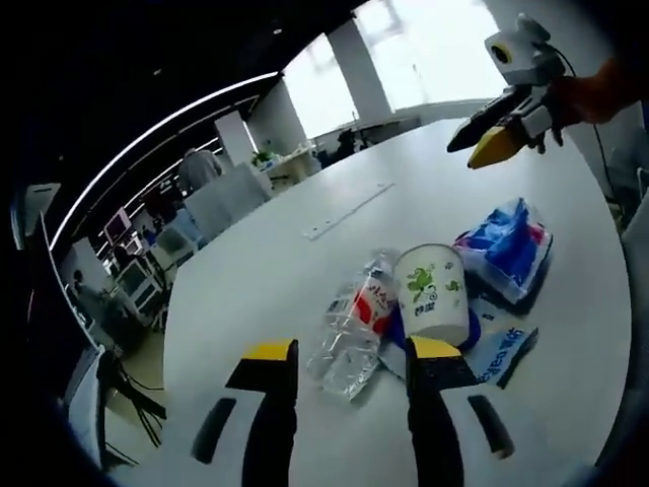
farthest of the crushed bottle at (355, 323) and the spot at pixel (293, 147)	the spot at pixel (293, 147)
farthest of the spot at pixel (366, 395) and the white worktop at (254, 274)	the white worktop at (254, 274)
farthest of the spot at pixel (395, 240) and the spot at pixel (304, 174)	the spot at pixel (304, 174)
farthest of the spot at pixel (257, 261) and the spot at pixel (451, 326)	the spot at pixel (257, 261)
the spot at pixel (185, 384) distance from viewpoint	22.9 cm
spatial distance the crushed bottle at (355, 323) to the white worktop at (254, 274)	32.5 cm
